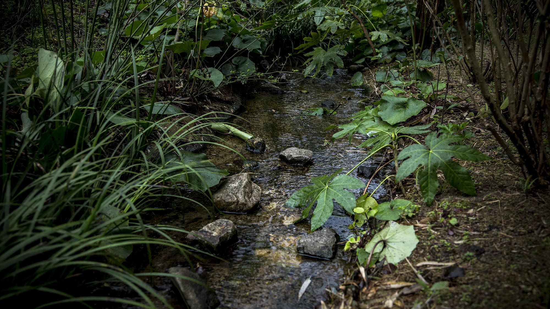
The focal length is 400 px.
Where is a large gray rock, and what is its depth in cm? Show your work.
Position in the image: (215, 234)
Edges: (187, 238), (236, 230)
Apparent span = √((236 - 187)² + (238 - 230)²) = 50 px
Physical span ≈ 19.2 cm
Depth = focal length × physical span / apparent span = 400 × 19.2 / 50 = 153.6 cm
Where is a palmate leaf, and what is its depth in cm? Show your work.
Position in the image: (440, 161)
Edges: (401, 164), (490, 158)
Apparent span = √((490 - 401)² + (164 - 158)²) = 89 px
Physical span ≈ 32.7 cm
Depth = focal length × physical span / apparent span = 400 × 32.7 / 89 = 147.0 cm
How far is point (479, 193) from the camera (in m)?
1.474
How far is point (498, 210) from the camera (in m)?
1.368
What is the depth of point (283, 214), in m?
1.754
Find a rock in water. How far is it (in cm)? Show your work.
Position in the image: (194, 289)
Edges: (170, 267), (215, 307)
Apparent span = √((215 - 170)² + (307 - 267)²) = 60 px
Physical span ≈ 19.1 cm
Depth = focal length × physical span / apparent span = 400 × 19.1 / 60 = 127.3 cm
